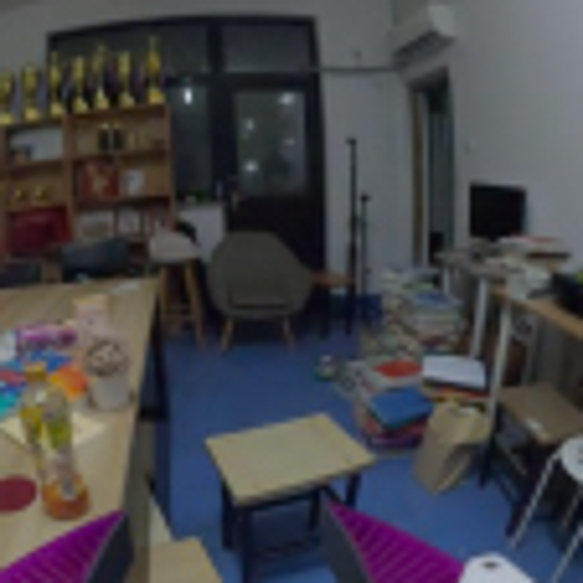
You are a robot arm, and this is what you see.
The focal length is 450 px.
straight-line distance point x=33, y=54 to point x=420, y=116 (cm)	349
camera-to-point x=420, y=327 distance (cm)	228
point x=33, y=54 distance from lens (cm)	308
